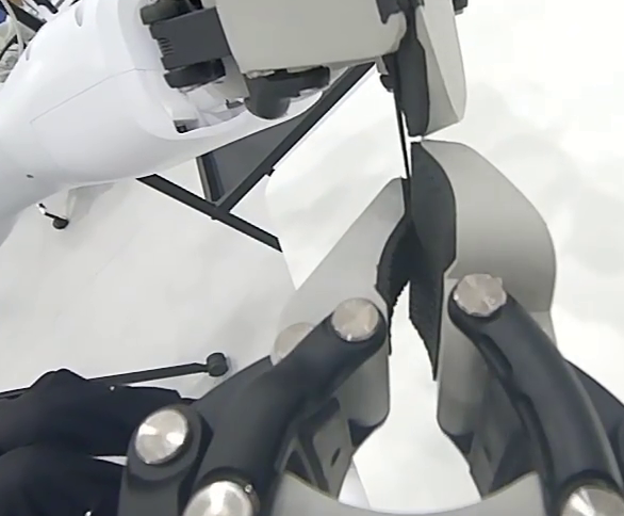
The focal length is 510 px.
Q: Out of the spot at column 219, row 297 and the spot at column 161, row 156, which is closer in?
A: The closer one is the spot at column 161, row 156.
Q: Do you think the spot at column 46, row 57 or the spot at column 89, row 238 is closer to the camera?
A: Should be the spot at column 46, row 57.
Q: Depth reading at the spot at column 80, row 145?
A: 32.0 centimetres.
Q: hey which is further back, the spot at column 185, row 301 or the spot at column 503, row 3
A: The spot at column 185, row 301.
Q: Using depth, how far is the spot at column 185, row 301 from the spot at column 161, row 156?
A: 146.8 centimetres
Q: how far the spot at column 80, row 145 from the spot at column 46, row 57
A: It comes to 5.2 centimetres.
